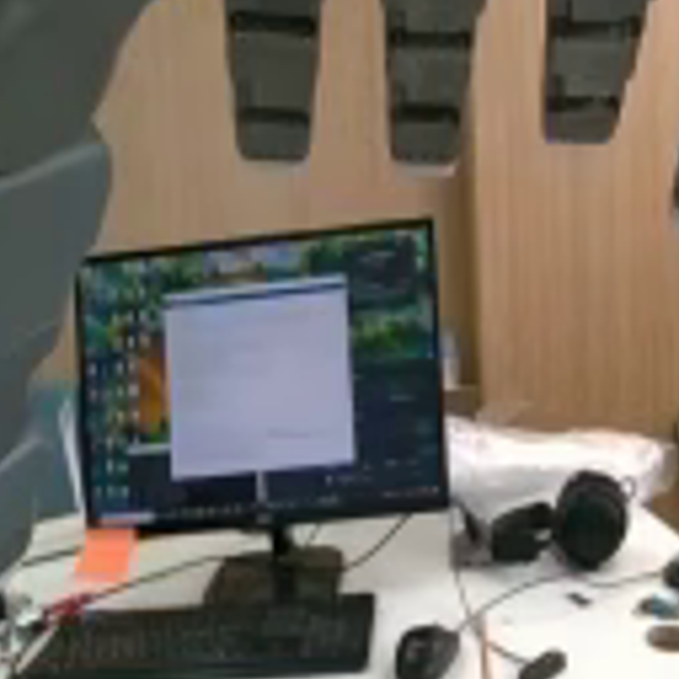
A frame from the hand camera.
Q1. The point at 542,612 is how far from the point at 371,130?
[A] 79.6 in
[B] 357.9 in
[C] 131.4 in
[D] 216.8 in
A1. [A]

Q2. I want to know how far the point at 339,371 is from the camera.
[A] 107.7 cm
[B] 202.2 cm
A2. [A]

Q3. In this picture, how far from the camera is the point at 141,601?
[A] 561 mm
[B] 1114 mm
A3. [B]

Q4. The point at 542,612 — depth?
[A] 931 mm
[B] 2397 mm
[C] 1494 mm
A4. [A]

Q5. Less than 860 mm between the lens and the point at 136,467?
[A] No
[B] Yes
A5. [A]

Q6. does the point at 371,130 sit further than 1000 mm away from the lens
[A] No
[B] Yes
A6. [B]

